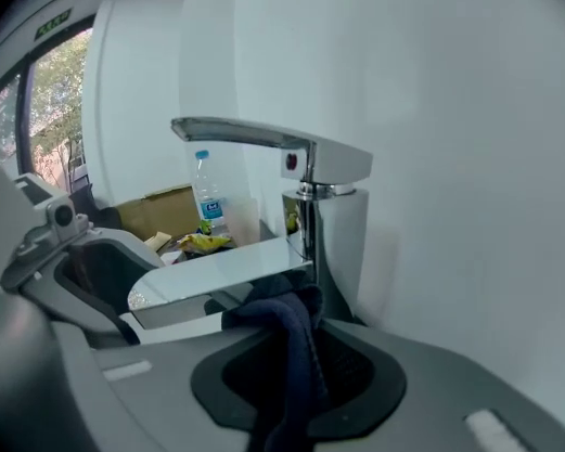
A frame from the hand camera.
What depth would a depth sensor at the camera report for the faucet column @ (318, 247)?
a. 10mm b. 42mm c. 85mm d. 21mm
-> c.
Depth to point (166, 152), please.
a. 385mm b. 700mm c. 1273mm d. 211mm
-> b.
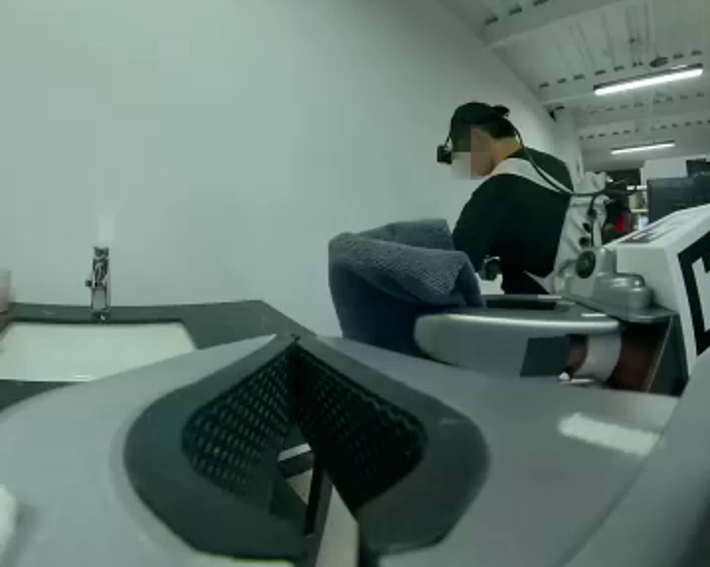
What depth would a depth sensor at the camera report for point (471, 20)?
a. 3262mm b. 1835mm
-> b.
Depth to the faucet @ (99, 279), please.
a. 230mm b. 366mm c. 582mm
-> c.
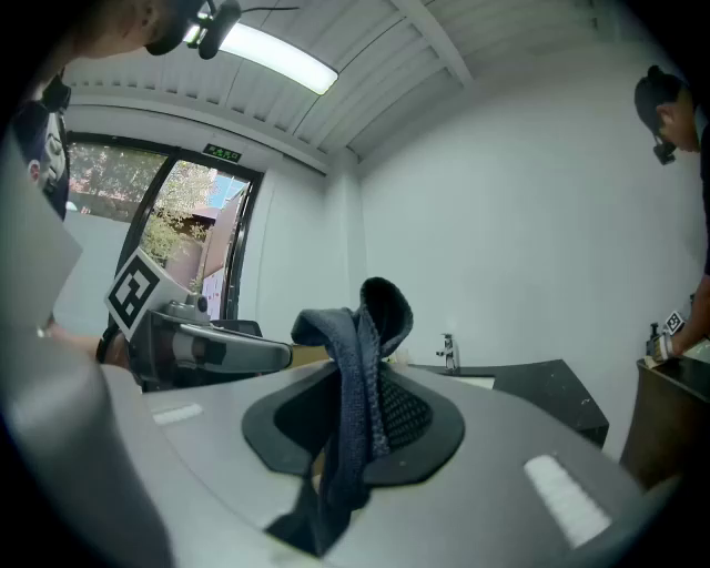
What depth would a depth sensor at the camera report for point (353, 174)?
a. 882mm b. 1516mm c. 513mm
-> b.
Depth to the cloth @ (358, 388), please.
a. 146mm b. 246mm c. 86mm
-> c.
